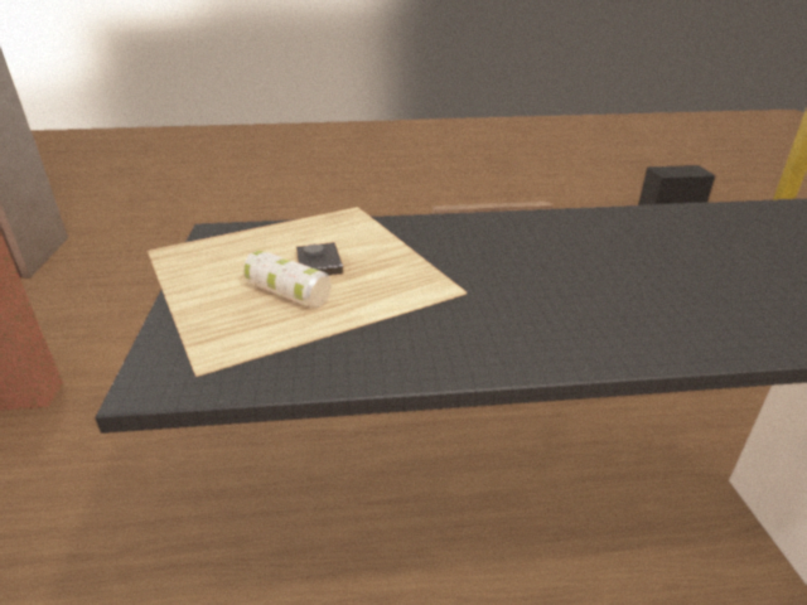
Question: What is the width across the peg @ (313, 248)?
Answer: 0.033 m

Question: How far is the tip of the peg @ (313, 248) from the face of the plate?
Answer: 0.006 m

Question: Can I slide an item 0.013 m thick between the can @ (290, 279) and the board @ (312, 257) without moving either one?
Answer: Yes

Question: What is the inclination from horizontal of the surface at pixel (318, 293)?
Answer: 90°

